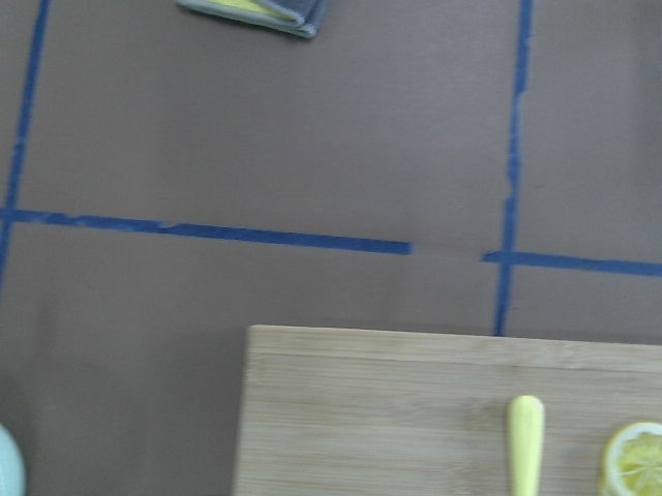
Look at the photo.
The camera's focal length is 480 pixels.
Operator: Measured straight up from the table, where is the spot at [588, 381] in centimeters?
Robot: Approx. 1.7 cm
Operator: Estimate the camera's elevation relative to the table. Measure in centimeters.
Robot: Approx. 37.1 cm
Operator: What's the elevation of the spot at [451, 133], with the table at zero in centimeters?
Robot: Approx. 0.0 cm
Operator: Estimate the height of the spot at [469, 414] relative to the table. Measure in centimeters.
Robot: Approx. 1.8 cm
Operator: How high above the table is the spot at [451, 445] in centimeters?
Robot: Approx. 1.8 cm
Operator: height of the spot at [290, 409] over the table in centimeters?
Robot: Approx. 1.7 cm
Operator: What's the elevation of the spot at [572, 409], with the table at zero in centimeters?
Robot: Approx. 1.8 cm
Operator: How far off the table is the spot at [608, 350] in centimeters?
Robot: Approx. 1.6 cm
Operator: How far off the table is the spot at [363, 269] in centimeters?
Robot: Approx. 0.0 cm
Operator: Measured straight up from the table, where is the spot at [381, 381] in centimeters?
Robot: Approx. 1.7 cm
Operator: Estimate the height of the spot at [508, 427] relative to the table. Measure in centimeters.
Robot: Approx. 2.1 cm
